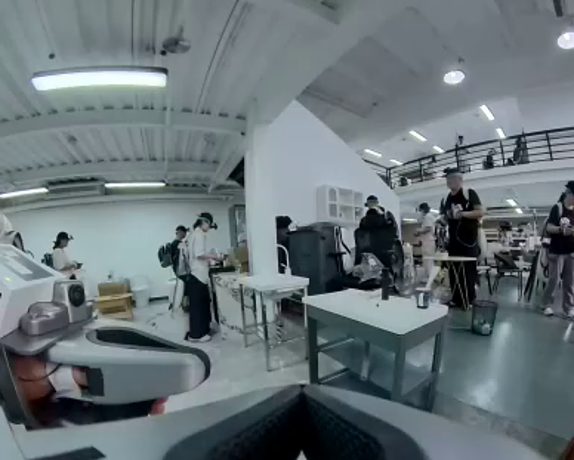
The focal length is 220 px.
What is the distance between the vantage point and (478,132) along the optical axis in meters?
5.409

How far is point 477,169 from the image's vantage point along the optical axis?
4.895 meters

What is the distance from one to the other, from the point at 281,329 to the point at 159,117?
2.956 m

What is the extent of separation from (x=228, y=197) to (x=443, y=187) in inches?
229.84

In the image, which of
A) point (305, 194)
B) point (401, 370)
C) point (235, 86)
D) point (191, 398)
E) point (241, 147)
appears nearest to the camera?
point (401, 370)

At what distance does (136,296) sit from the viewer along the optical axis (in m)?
4.524

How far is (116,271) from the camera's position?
4535 mm

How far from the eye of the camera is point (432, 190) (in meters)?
5.811

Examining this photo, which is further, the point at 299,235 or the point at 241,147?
the point at 241,147

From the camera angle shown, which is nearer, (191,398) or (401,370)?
(401,370)

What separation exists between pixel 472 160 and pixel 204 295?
287.72 inches

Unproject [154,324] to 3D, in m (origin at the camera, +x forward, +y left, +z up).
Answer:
(3.222, 2.226, -1.457)

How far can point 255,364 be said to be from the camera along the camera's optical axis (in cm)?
186.7

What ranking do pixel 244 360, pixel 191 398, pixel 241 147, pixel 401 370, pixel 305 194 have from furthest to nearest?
pixel 305 194 > pixel 241 147 > pixel 244 360 > pixel 191 398 > pixel 401 370

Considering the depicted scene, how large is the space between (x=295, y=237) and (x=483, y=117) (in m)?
6.967

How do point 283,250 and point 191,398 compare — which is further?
point 283,250

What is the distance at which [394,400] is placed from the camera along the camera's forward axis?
26.61 inches

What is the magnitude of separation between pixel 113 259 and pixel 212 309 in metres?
3.580

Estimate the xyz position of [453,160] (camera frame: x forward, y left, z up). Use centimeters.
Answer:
(573.4, -485.2, 230.7)

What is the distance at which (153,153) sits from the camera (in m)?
3.732

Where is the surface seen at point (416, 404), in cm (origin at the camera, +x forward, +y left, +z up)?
(90.7, -74.5, -98.1)

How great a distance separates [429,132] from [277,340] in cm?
844.0

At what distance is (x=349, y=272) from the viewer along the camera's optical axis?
2.416 metres
